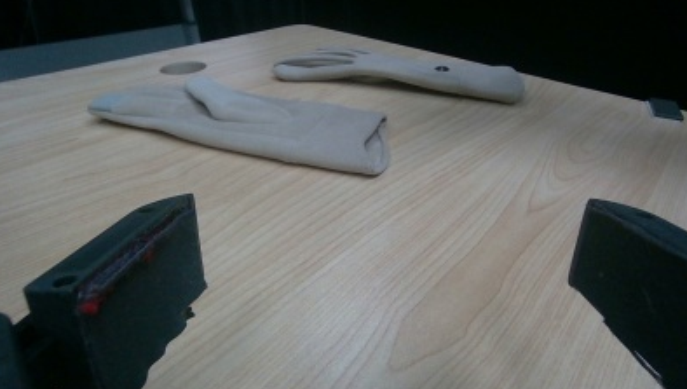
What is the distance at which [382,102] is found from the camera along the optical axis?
344mm

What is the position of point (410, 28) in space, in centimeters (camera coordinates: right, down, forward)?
(10.8, -26.6, 60.6)

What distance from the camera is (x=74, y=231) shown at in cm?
19.9

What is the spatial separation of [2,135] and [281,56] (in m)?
0.283

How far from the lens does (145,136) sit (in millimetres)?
288

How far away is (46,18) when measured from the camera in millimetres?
1156

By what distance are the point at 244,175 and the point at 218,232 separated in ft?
0.185

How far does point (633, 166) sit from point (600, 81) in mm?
223

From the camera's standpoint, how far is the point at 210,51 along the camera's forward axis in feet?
1.599

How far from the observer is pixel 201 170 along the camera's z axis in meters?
0.249

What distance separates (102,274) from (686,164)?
0.339 m

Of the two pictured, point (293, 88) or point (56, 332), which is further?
point (293, 88)

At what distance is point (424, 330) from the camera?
0.492 ft

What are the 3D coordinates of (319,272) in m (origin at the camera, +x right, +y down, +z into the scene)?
(-0.011, 0.036, 0.176)

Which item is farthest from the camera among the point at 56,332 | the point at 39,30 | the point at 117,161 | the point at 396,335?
the point at 39,30

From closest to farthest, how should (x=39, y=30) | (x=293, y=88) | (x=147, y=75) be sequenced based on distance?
1. (x=293, y=88)
2. (x=147, y=75)
3. (x=39, y=30)

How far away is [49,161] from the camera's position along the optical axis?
25.8 centimetres

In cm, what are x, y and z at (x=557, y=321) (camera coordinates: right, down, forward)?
(8.8, 5.3, 15.3)

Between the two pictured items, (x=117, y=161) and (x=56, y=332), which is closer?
(x=56, y=332)

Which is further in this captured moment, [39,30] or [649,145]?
[39,30]

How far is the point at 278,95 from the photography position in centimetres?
36.1

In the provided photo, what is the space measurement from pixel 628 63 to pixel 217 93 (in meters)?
0.425

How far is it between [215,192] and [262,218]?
0.041 meters
